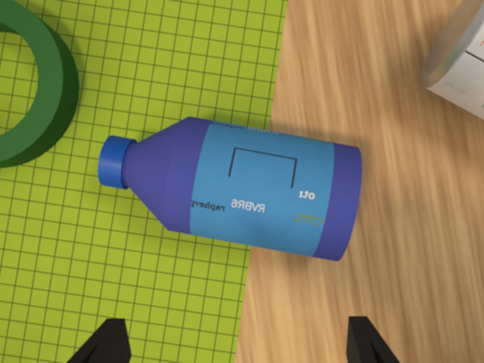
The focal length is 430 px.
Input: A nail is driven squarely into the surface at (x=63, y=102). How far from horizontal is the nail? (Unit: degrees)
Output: 0°
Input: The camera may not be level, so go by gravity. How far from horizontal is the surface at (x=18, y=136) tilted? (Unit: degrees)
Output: 0°
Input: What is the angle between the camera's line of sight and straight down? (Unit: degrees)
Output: 3°
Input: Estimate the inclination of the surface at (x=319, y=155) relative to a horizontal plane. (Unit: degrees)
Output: 42°
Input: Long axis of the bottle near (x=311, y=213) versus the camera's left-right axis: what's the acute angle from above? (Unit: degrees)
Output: 10°
